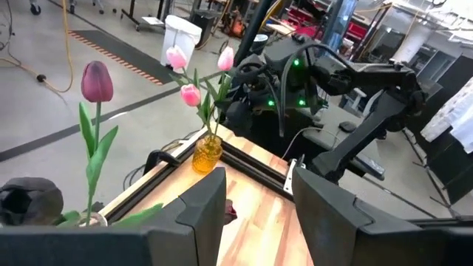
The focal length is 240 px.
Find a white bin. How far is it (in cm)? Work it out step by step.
Position in the image: (182, 32)
Edges: (164, 39), (196, 44)
Size in the image = sqrt((196 - 164)^2 + (44 - 39)^2) = 32 px
Physical size: about 43.1 cm
Depth = focal length * physical size / size in the image = 240 * 43.1 / 32 = 323.2 cm
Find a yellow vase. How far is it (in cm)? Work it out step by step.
Position in the image: (208, 151)
Edges: (194, 152), (219, 157)
Size in the image = sqrt((219 - 194)^2 + (157 - 152)^2) = 25 px
Physical size: about 6.6 cm
Depth = focal length * physical size / size in the image = 240 * 6.6 / 25 = 63.4 cm
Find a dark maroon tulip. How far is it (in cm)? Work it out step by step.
Position in the image: (96, 84)
Edges: (97, 61), (97, 102)
Size in the image = 102 - 61 = 41 px
Physical size: about 4.5 cm
Depth = focal length * physical size / size in the image = 240 * 4.5 / 41 = 26.3 cm
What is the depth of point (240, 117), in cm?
43.4
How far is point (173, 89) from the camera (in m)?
2.81
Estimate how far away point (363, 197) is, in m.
2.50
